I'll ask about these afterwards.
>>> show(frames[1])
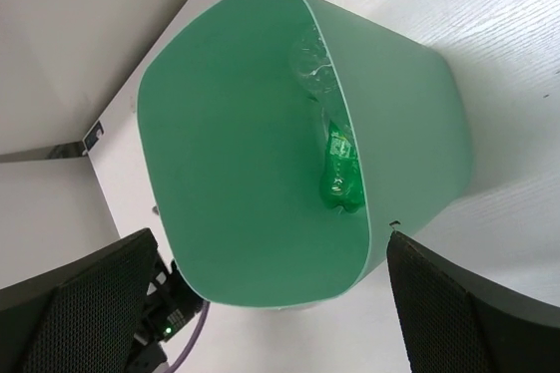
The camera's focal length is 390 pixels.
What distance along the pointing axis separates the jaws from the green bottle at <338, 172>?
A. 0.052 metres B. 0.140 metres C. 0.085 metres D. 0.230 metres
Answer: D
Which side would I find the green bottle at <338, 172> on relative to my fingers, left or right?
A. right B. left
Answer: A
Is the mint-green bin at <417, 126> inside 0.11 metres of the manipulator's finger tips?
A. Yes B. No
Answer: B
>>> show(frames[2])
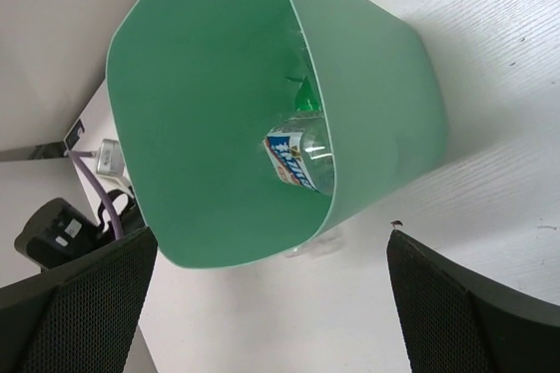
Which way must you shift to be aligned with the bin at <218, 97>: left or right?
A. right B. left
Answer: B
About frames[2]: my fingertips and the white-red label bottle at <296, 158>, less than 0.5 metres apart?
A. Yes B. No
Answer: A
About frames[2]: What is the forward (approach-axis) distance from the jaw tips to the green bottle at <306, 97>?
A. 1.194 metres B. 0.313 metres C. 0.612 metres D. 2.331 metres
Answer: B
